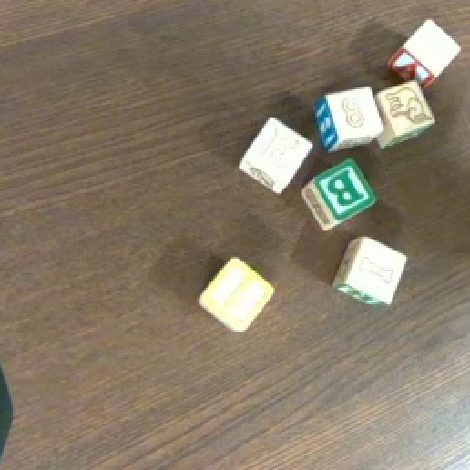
Operator: Is the breadth of the yellow-faced cube at x=237, y=294 smaller than 1.2 centimeters?
Robot: Nope.
